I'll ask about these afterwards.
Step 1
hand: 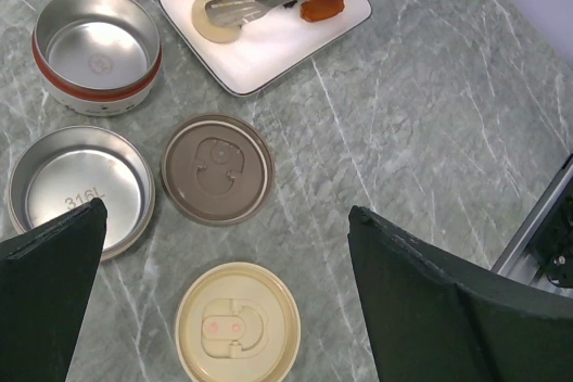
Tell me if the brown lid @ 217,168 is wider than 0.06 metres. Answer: yes
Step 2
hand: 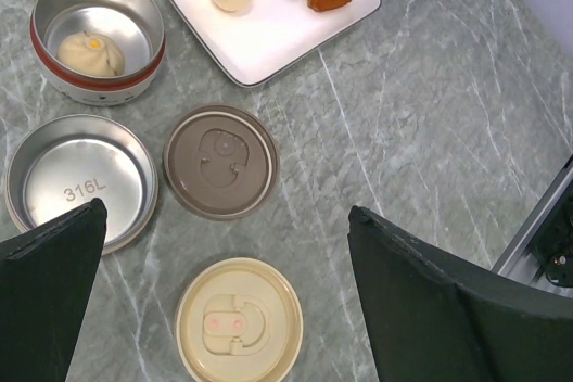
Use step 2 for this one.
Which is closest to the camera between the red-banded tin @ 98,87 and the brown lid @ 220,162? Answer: the red-banded tin
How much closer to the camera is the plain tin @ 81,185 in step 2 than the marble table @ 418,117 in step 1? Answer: 0.177 metres
